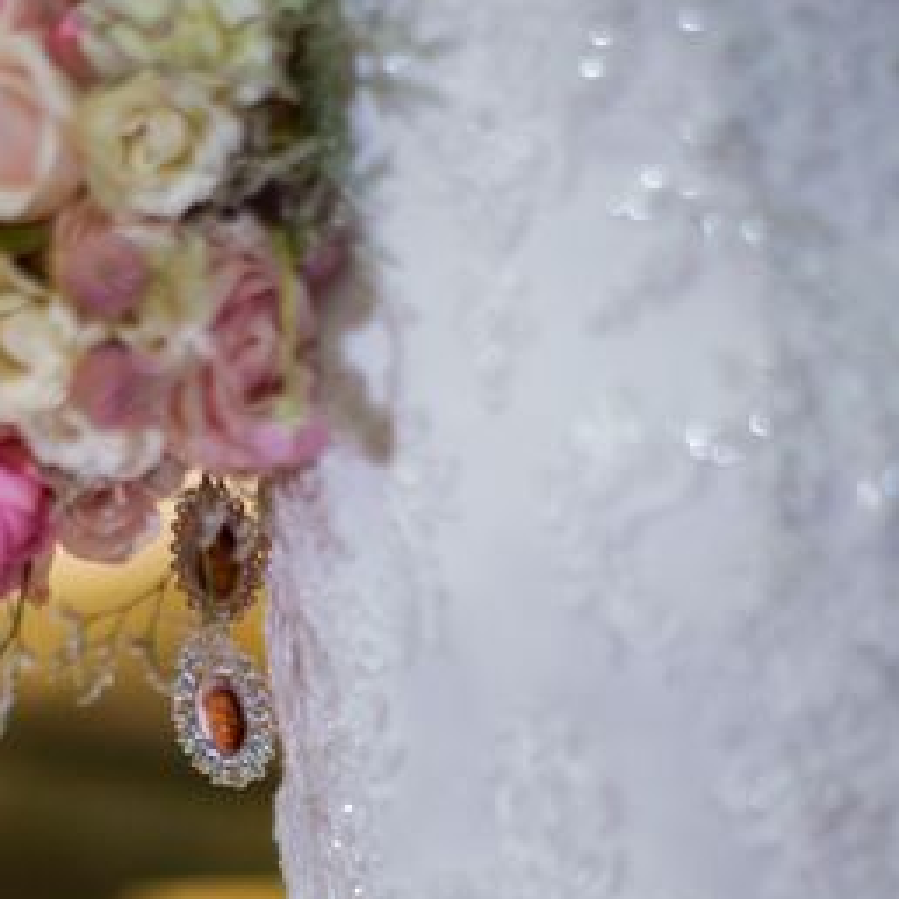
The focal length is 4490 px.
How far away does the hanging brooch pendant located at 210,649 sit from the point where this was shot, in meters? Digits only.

1.64

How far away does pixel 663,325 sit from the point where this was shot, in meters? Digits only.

1.43

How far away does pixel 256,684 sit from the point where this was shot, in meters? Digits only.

1.64

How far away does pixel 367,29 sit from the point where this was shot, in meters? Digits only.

1.49

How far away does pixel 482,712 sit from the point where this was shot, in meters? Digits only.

1.48

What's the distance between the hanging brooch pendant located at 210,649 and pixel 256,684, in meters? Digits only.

0.02

